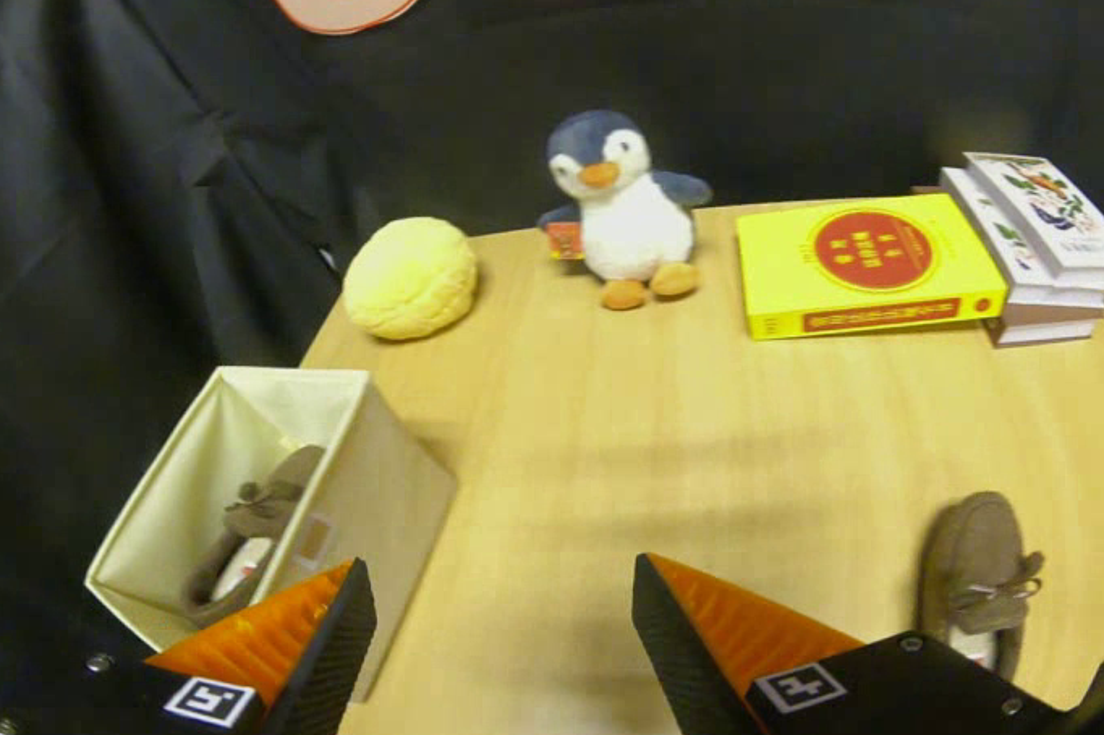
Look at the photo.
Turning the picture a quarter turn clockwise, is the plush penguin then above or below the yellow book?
above
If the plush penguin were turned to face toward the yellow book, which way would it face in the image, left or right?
right
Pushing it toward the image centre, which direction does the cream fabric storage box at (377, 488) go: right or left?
right
